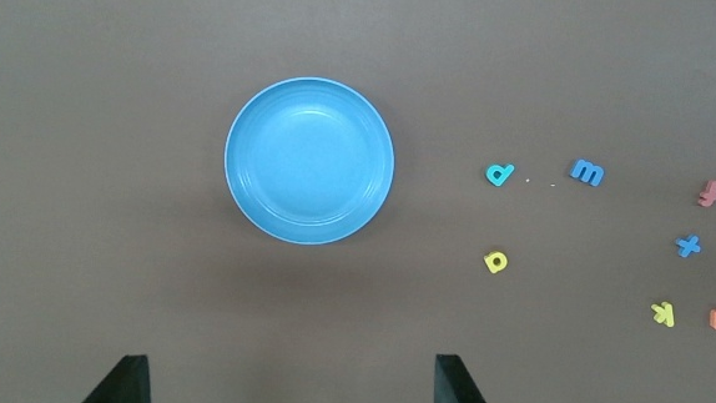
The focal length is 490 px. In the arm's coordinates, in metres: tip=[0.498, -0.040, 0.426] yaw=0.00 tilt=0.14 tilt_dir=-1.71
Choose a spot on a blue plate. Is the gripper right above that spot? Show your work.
Blue plate: at (308, 142)
Where the gripper would land: (321, 155)
Gap right in the image ≈ -0.015 m
Gap up in the image ≈ 0.015 m
Image right, in the arm's axes = (cos(yaw), sin(yaw)) = (cos(0.00), sin(0.00)) = (1.000, 0.000)
Image up, in the arm's axes = (-sin(yaw), cos(yaw)) = (0.000, 1.000)
Move = gap right × image right + gap up × image up = -0.015 × (1.000, 0.000) + 0.015 × (0.000, 1.000) = (-0.015, 0.015) m
Goal = tip + move = (0.498, -0.040) + (-0.015, 0.015) = (0.483, -0.025) m
Distance to move = √((-0.015)² + 0.015²) = 0.021 m
Lined up (within 0.02 m)? 0.021 ≥ 0.02, so no
